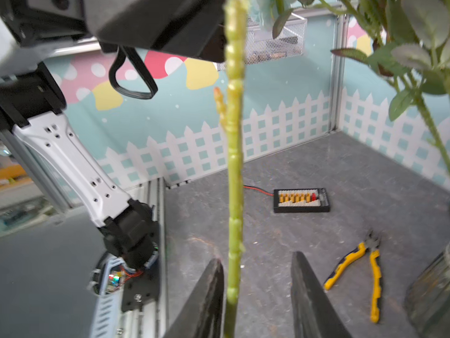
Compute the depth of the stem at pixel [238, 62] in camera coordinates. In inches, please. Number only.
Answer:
2.4
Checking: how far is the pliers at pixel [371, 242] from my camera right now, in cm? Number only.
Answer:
43.7
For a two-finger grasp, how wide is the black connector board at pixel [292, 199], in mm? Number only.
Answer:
64
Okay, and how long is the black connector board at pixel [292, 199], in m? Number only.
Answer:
0.145
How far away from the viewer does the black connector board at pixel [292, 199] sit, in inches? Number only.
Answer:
22.2
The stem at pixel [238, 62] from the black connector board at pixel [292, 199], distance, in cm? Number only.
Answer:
53.2
